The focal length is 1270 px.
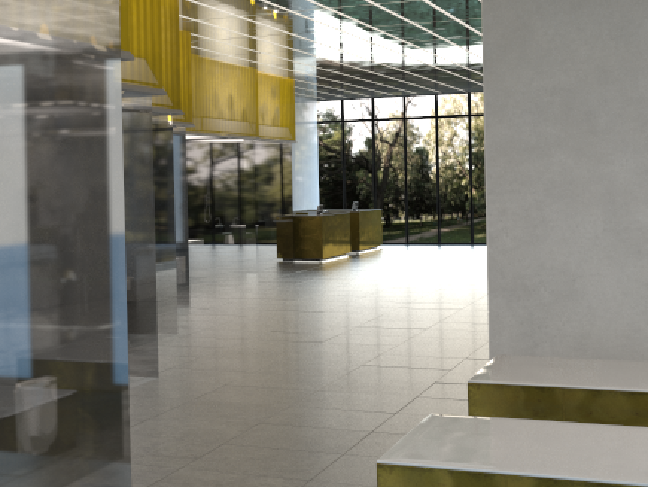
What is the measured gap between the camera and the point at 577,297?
12.9m

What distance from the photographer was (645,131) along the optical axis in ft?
41.5

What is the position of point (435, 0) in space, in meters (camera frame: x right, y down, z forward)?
(1.95, -4.47, 24.69)

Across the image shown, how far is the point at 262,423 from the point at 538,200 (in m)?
3.80

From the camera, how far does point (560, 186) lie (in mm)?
12843

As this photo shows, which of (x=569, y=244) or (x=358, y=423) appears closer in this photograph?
(x=569, y=244)

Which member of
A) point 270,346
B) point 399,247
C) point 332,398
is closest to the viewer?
point 332,398

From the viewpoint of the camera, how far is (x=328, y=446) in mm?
13214

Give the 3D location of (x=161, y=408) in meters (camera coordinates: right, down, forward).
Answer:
(-1.89, 1.95, 15.08)

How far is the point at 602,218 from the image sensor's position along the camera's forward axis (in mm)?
12769

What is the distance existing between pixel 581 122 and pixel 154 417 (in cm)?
547

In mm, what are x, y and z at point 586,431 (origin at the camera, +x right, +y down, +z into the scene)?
(1444, 1086, 8138)

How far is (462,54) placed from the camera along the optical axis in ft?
118

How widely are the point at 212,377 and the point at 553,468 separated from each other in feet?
35.6

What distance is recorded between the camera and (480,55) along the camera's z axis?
36.6 m

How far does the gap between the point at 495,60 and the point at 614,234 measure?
1925 mm

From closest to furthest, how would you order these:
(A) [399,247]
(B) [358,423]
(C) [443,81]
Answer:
(B) [358,423] < (C) [443,81] < (A) [399,247]

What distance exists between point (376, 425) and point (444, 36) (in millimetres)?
18131

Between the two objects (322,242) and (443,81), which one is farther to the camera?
(443,81)

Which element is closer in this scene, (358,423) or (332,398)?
(358,423)

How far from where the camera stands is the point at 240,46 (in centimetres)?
3128

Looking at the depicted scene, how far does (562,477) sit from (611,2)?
679 cm

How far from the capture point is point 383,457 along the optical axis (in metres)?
7.20
